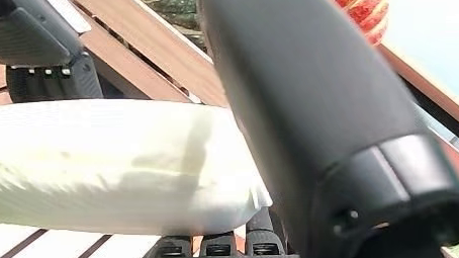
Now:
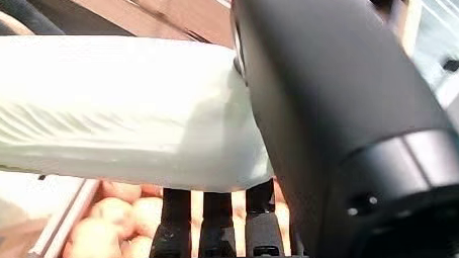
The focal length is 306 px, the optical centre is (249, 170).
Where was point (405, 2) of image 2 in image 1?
out of view
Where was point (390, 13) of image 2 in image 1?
out of view
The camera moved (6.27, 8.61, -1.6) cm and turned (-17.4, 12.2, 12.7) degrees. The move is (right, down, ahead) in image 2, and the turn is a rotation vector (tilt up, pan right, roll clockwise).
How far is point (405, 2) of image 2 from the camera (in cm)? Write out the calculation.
Match in image 1: out of view, so can't triangulate
Depth by eye ≈ 71.7 cm
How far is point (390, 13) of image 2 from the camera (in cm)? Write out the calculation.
Match in image 1: out of view, so can't triangulate
Depth by eye ≈ 72.4 cm
